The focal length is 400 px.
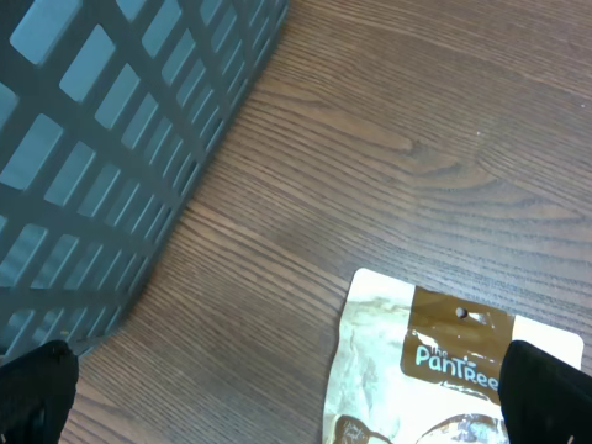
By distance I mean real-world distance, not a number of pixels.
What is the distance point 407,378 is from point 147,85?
228 mm

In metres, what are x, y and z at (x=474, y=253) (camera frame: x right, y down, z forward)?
(0.130, 0.023, 0.296)

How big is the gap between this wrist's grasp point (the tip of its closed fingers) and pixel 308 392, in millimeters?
208

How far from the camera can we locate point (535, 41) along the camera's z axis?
33.0cm

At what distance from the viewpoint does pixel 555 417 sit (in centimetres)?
7.2

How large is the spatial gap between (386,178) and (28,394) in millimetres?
277

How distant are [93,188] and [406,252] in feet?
0.712

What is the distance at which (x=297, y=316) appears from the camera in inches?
11.65

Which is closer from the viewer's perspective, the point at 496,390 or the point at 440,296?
the point at 496,390

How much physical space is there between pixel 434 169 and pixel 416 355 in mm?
140

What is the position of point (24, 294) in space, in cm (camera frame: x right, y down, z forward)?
(-11.0, 2.9, 15.7)

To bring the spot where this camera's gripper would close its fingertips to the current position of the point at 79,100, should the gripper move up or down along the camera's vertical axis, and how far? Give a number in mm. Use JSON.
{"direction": "up", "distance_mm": 77}

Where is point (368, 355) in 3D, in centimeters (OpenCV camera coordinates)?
(4.8, 8.9, 26.6)

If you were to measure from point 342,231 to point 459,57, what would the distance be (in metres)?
0.175

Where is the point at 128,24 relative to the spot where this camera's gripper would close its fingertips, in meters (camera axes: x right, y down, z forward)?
(-0.057, -0.107, 0.049)

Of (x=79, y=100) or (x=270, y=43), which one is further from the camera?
(x=270, y=43)

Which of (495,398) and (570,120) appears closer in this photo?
(495,398)

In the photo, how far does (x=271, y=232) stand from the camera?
12.28 inches

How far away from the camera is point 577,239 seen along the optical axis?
0.292 m

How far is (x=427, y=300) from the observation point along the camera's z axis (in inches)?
11.36

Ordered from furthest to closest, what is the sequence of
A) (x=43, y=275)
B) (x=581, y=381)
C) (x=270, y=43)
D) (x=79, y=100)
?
(x=270, y=43) > (x=43, y=275) > (x=79, y=100) > (x=581, y=381)

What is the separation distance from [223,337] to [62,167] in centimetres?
18.7

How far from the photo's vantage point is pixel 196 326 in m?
0.300

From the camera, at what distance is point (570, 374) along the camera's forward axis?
7.5 cm

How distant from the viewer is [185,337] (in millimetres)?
299

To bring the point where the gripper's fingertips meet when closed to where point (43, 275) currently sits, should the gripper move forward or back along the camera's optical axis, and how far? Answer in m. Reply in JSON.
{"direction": "forward", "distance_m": 0.069}

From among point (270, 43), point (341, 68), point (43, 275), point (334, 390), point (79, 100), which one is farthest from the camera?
point (341, 68)
